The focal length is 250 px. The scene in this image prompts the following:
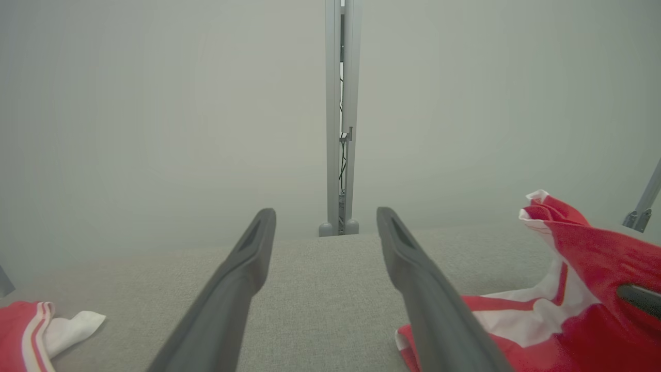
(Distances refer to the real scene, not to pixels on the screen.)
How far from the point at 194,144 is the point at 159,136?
7.7cm

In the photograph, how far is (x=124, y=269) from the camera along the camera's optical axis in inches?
14.06

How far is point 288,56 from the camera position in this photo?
0.54 meters

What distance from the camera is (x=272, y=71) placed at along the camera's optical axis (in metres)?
0.55

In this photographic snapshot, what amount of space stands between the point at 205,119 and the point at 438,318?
2.073 ft

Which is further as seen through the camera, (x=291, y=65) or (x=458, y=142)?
(x=458, y=142)

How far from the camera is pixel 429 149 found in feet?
2.18

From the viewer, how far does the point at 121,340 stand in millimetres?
240

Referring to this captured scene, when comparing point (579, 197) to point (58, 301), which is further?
point (579, 197)

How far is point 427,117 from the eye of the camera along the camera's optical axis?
630 millimetres

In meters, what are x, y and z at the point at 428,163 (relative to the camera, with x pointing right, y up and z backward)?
(0.262, 0.094, -0.681)

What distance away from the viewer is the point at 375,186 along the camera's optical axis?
27.38 inches

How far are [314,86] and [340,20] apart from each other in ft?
0.47

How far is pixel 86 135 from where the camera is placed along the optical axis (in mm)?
552

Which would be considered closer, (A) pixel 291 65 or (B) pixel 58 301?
(B) pixel 58 301

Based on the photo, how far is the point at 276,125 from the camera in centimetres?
59.4

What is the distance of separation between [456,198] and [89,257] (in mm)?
1047

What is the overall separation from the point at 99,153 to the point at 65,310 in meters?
0.44

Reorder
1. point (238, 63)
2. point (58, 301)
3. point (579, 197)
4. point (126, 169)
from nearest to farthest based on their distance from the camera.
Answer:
point (58, 301) < point (238, 63) < point (126, 169) < point (579, 197)

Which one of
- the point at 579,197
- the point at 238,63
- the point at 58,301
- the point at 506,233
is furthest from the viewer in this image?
the point at 579,197

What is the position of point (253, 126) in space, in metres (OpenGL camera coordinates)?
(-0.179, 0.168, -0.588)

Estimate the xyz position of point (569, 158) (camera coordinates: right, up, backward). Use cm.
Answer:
(69.2, 11.7, -71.0)

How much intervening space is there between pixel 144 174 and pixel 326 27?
21.34 inches
